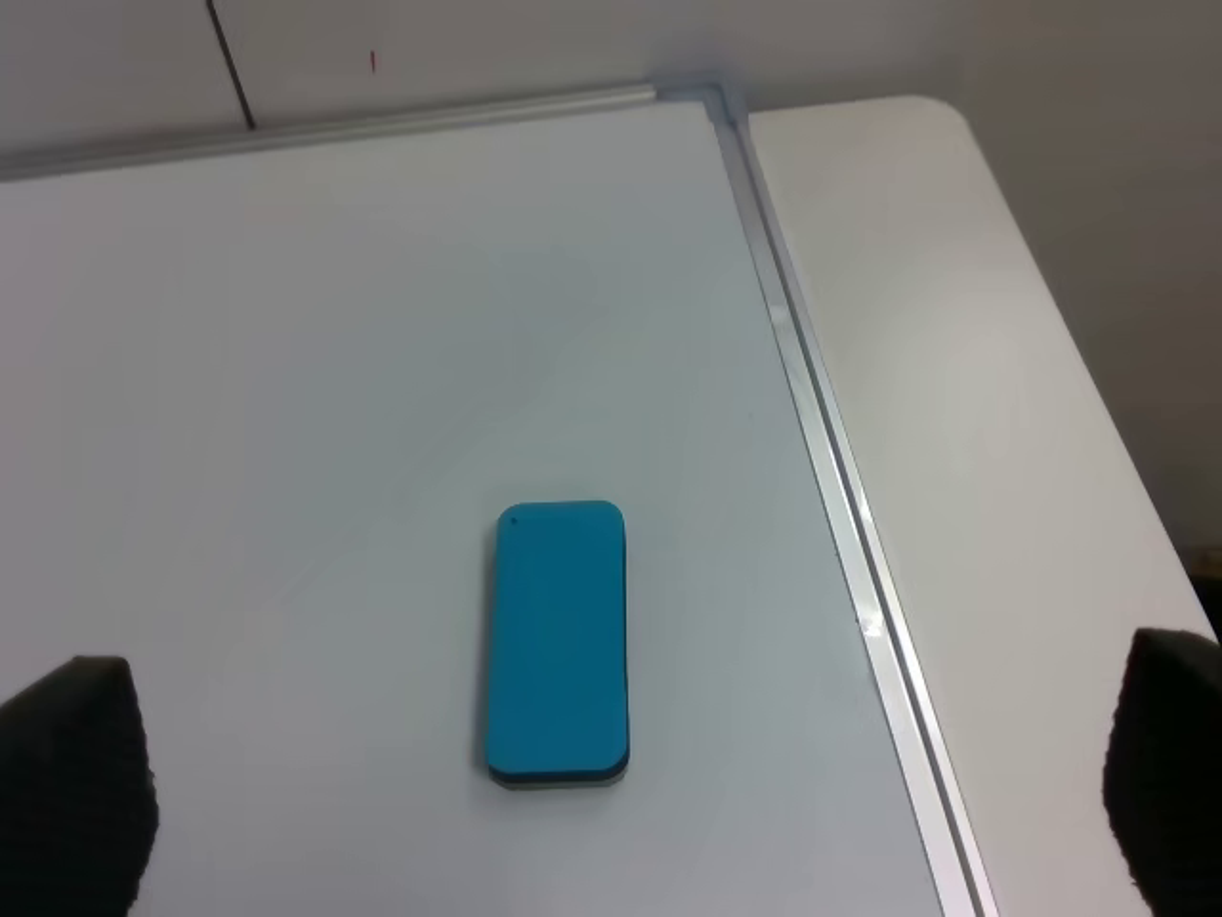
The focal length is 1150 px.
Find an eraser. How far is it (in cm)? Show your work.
Pixel: (558, 639)
Opposite edges: (485, 643), (625, 643)
Size in the image = 625 − 485 = 140 px
True size ≈ 5.3 cm
Distance = focal length × true size / size in the image = 1150 × 5.3 / 140 = 43.5 cm
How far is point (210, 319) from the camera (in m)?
0.57
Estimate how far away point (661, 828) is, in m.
0.40
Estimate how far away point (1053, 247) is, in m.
0.90
